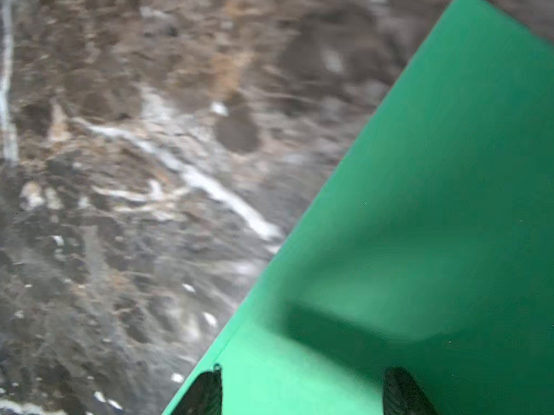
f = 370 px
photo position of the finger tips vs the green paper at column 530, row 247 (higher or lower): lower
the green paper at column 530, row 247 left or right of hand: right
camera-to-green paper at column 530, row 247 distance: 7.9 cm
